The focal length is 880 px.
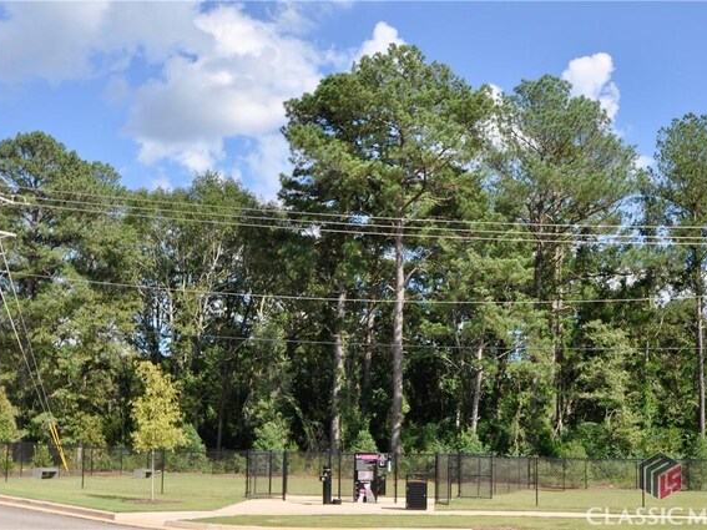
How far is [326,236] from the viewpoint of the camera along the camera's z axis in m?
56.5

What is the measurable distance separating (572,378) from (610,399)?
6.14m

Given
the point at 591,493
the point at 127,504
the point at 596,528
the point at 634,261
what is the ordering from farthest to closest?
the point at 634,261
the point at 591,493
the point at 127,504
the point at 596,528

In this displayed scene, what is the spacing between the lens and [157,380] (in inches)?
1228

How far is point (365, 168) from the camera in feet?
165

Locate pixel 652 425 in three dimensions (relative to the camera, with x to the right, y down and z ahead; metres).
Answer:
(18.56, 9.98, 55.13)

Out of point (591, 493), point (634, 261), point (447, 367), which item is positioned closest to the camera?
point (591, 493)

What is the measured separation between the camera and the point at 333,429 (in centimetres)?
5596

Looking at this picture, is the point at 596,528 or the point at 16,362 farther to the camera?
the point at 16,362

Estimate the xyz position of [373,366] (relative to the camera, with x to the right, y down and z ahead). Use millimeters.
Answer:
(1483, 7515, 65838)

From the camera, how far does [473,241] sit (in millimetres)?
52475

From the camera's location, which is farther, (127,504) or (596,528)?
(127,504)

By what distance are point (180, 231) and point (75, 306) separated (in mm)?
9940

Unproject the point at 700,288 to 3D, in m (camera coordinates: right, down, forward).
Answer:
(21.82, 1.49, 55.99)

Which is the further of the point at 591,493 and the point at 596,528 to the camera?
the point at 591,493

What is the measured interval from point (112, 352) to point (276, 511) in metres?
34.3

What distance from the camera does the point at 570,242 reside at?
55499 millimetres

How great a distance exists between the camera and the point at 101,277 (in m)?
60.9

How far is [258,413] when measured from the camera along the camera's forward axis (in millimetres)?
56954

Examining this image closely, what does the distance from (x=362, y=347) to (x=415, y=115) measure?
736 inches

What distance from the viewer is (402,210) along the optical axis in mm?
53294

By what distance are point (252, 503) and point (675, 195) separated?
37.2m

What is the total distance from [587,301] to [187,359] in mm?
27966
